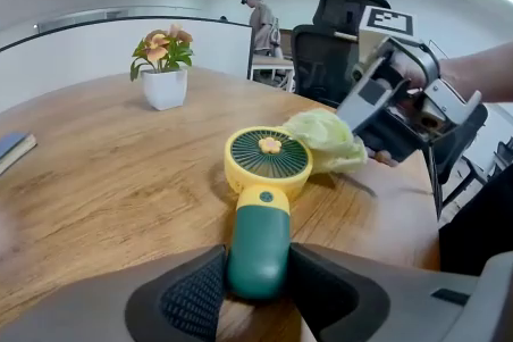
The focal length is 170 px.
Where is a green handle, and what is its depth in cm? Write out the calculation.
Pixel: (261, 236)
Endpoints: (230, 248), (288, 257)
Apparent size = sqrt((288 - 230)^2 + (257 - 248)^2) = 59 px
True size: about 3.3 cm
Distance = focal length * true size / apparent size = 170 * 3.3 / 59 = 9.5 cm
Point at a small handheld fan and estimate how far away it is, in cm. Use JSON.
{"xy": [269, 165], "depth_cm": 12.4}
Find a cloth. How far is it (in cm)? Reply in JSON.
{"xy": [337, 151], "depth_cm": 14.7}
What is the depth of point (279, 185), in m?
0.117
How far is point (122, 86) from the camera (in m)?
0.406
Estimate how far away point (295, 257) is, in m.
0.086
